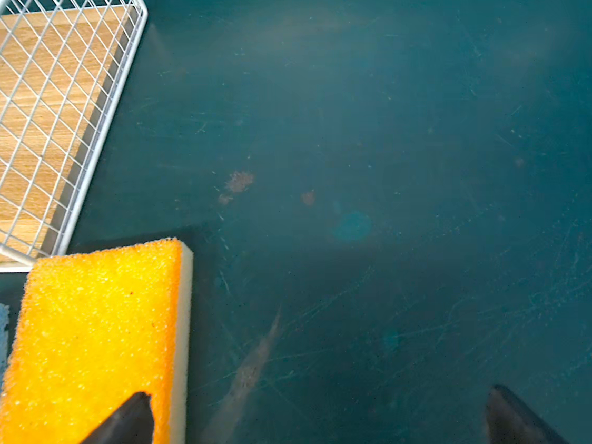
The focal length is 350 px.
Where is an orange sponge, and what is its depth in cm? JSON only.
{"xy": [93, 353], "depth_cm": 15.4}
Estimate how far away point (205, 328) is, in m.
0.171
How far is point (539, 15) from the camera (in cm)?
24.9
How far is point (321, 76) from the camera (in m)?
0.238
